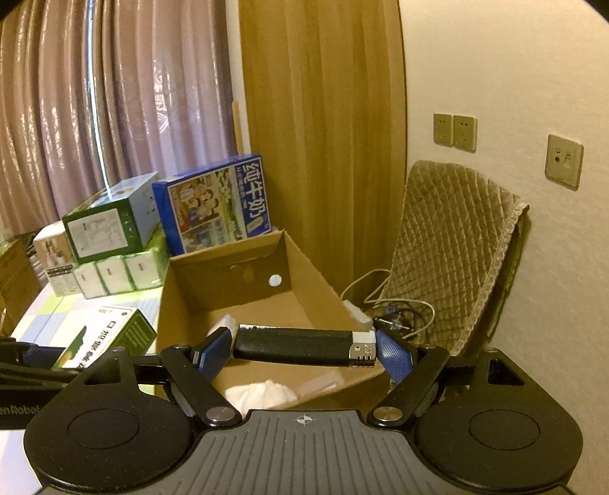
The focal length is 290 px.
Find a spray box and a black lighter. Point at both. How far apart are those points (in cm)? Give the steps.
Spray box: at (110, 335), depth ≈ 16.0 cm
Black lighter: at (297, 347), depth ≈ 13.4 cm
Offset in the image plane ≈ 13.0 cm
Depth offset = 16.0 - 13.4 = 2.6 cm
Straight-line distance = √(offset in the image plane² + depth offset²) = √(13.0² + 2.6²) = 13.3 cm
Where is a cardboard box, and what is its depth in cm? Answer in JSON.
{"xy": [183, 289], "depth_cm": 48.2}
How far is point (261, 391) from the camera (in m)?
0.315
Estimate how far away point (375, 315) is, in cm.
92.2
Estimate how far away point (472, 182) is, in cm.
55.5
